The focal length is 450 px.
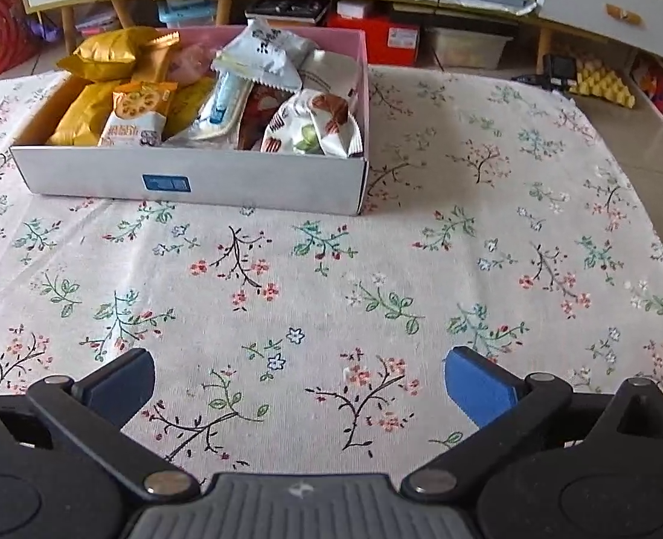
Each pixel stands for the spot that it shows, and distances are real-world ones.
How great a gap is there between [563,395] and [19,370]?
10.18 inches

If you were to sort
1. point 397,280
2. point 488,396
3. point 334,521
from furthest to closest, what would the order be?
point 397,280 → point 488,396 → point 334,521

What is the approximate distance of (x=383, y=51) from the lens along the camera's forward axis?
1.014 meters

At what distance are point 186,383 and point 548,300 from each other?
21.7 cm

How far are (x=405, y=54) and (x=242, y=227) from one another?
93.2cm

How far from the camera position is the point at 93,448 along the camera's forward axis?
6.1 cm

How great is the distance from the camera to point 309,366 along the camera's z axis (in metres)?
0.224

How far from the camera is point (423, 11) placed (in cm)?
91.7

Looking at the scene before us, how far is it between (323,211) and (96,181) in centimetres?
15.7

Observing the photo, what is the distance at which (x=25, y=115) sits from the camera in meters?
0.350

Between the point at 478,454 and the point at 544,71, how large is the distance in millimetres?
1071

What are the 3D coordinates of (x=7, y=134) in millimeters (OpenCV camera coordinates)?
(-310, -127, 335)

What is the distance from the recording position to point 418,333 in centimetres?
23.9

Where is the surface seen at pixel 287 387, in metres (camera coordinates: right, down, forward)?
(-0.021, 0.058, 0.216)

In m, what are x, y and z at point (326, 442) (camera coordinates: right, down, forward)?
(-0.001, 0.081, 0.200)

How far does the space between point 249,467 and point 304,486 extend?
0.148m

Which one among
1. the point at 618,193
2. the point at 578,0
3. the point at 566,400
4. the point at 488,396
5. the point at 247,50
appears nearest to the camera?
the point at 566,400

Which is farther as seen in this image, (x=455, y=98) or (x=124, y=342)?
(x=455, y=98)

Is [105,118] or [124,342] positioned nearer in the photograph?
[124,342]

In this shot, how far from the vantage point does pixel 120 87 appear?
0.926 feet

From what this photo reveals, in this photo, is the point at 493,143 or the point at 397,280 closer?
the point at 397,280

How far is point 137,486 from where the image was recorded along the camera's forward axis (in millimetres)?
54

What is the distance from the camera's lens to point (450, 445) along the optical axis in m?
0.202
